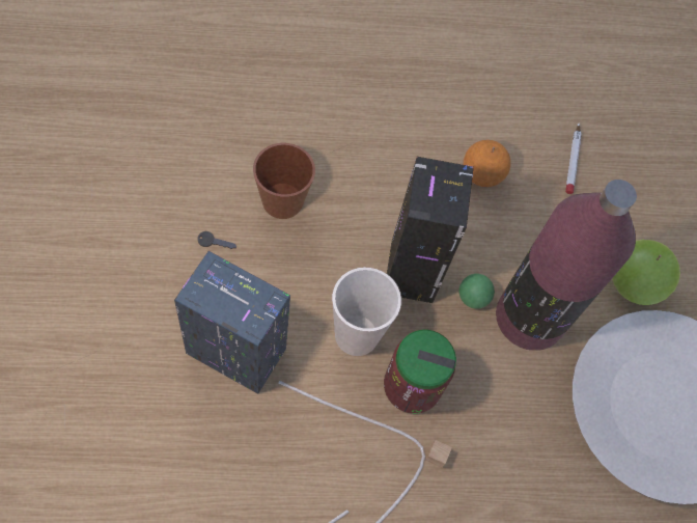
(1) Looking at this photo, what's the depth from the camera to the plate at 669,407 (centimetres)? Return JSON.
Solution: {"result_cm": 109.2}
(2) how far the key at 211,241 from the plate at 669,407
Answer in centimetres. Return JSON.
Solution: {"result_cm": 58.6}
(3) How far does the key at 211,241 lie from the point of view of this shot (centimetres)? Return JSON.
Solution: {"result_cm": 113.1}
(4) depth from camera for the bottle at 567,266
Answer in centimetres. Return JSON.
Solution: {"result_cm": 91.1}
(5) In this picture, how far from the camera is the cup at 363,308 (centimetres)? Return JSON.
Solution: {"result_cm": 108.9}
